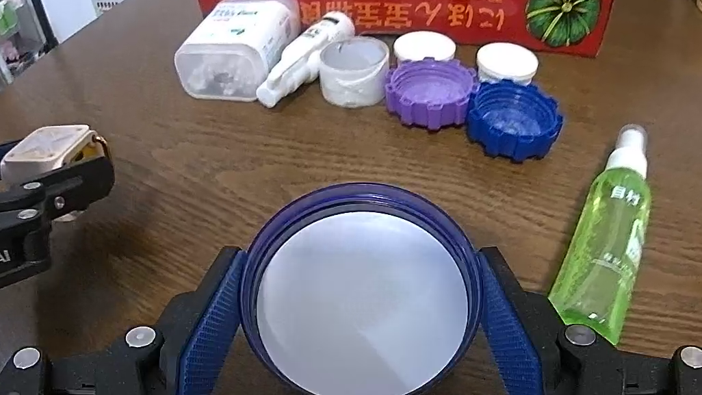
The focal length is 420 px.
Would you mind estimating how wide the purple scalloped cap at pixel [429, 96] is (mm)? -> 47 mm
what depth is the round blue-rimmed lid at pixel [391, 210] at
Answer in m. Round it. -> 0.12 m
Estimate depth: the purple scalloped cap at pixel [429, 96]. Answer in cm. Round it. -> 23 cm
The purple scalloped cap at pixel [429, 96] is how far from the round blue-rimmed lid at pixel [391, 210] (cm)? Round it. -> 12 cm
